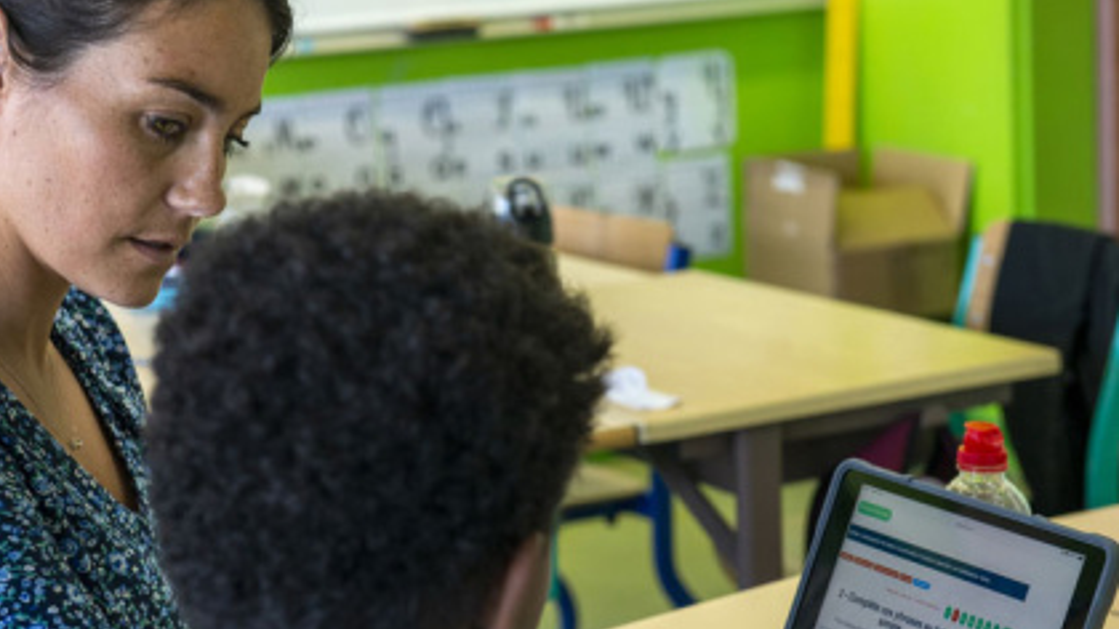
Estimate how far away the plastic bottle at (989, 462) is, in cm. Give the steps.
Edges: (947, 485), (1031, 511)
Physical span ≈ 7.9 cm
Span in the image = √((1031 - 947)² + (511 - 485)²) = 88 px
Focal length ≈ 1730 px
Distance from the camera = focal length · physical span / span in the image = 1730 · 7.9 / 88 = 155.3 cm
